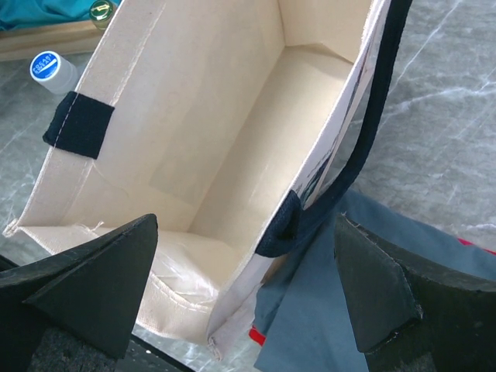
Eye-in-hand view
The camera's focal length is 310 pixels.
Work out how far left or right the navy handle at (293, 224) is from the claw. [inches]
1.0 inches right, approximately.
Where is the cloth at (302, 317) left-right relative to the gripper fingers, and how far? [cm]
5.9 centimeters right, approximately.
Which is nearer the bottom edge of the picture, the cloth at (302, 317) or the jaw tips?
The cloth at (302, 317) is closer to the bottom edge than the jaw tips.
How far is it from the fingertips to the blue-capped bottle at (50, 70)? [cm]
approx 23.2 centimeters
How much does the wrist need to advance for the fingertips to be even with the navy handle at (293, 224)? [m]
0.008 meters from the fingertips.
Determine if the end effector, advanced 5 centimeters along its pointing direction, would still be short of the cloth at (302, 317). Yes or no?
no
